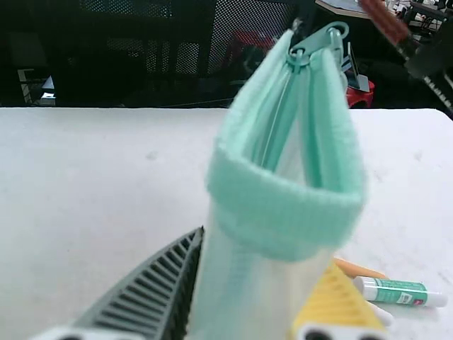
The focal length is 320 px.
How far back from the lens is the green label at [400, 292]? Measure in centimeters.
29.0
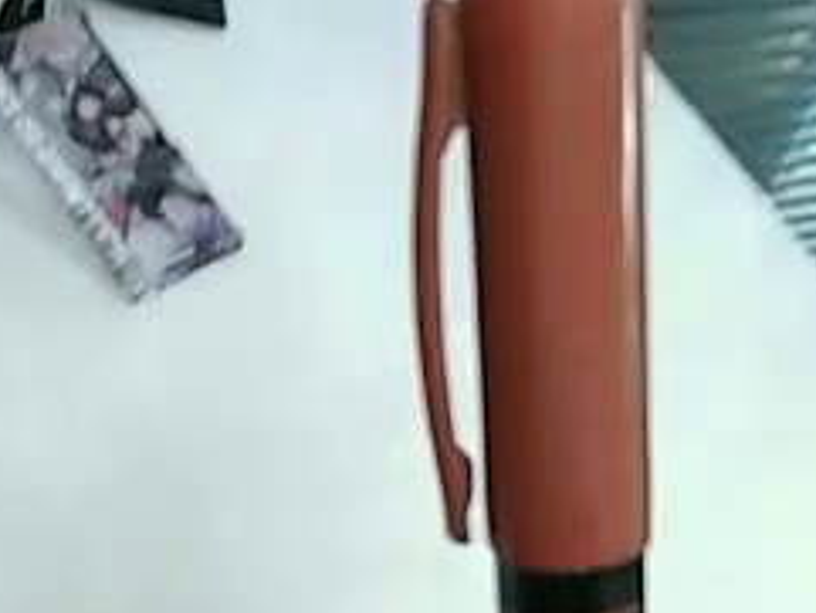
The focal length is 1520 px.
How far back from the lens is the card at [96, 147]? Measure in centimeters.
53.0
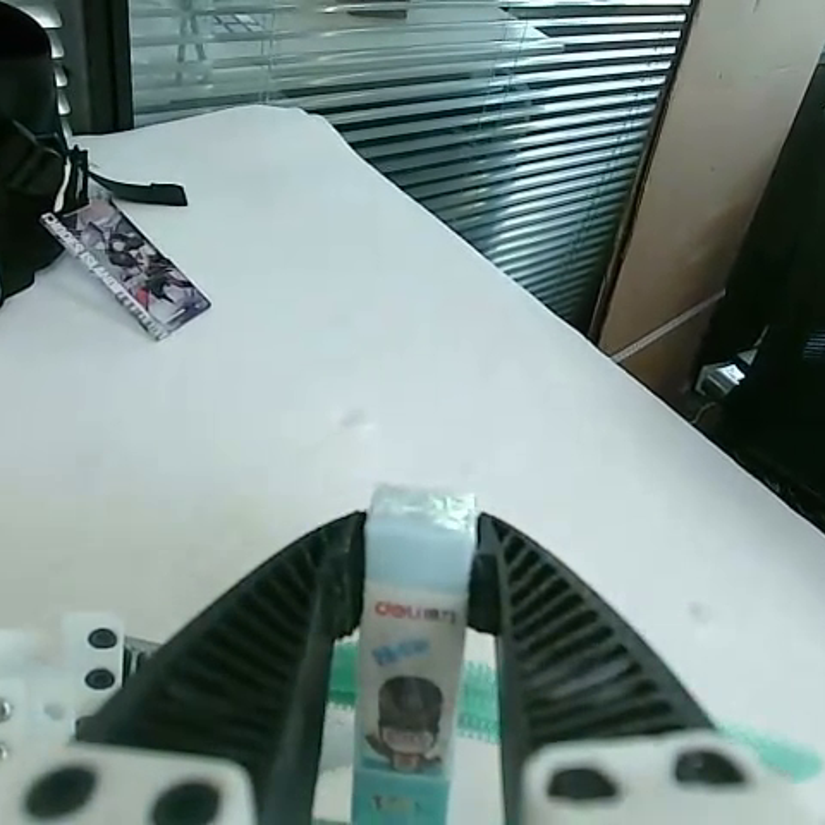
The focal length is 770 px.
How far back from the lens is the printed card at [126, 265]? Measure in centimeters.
51.2
